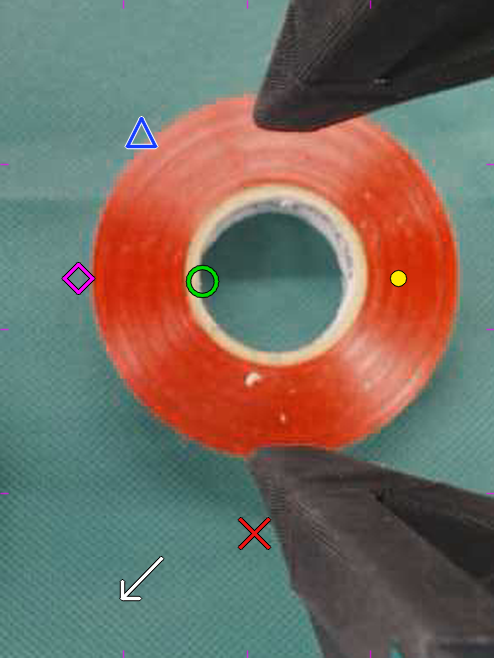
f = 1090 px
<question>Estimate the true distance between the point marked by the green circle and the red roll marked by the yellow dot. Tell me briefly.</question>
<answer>approx 4.3 centimetres</answer>
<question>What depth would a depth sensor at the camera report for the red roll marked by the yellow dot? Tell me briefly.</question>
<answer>Roughly 22.2 centimetres from the viewpoint.</answer>
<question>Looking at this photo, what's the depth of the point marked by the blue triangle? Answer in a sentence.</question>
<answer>It's about 24.1 centimetres away.</answer>
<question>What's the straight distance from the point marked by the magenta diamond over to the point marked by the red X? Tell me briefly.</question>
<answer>Roughly 6.7 centimetres in a straight line.</answer>
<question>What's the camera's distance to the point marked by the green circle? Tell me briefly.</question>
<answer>Roughly 23.8 centimetres from the viewpoint.</answer>
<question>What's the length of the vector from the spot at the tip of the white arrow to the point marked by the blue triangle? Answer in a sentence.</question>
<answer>It's about 10.1 centimetres.</answer>
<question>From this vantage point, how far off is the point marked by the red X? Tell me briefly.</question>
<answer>Approximately 23.5 centimetres.</answer>
